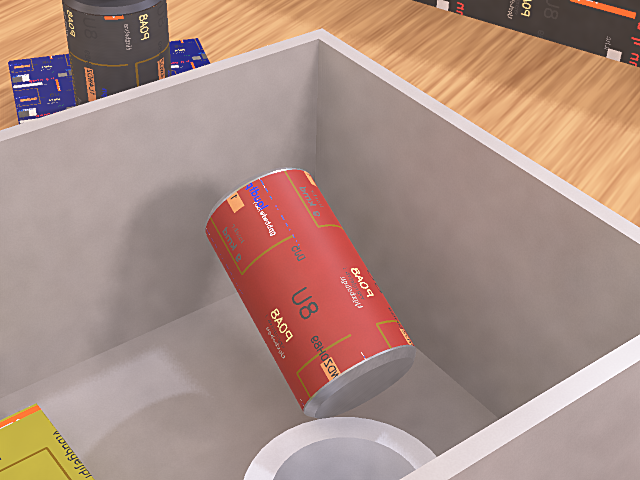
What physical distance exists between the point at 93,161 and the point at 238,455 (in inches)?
7.11

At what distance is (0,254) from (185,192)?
114 mm

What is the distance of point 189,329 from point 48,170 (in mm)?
158

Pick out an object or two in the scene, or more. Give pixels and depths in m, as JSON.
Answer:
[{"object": "can", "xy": [308, 292], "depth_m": 0.525}]

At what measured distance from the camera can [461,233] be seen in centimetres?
57.9

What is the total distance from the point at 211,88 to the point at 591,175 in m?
0.36

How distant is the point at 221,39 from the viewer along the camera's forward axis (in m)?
0.99

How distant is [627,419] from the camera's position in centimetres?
43.9

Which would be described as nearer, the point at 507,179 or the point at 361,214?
the point at 507,179

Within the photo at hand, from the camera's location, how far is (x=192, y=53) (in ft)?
2.99

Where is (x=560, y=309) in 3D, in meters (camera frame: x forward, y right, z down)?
(0.534, 0.122, 0.035)

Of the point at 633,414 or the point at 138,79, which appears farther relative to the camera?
the point at 138,79

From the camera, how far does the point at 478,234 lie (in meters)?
0.57

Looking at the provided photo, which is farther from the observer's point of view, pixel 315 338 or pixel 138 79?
pixel 138 79

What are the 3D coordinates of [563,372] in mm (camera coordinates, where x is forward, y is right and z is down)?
(550, 127, 69)

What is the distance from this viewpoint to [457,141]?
1.816 ft

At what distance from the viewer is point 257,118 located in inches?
24.70

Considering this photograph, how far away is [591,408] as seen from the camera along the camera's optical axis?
1.346 ft
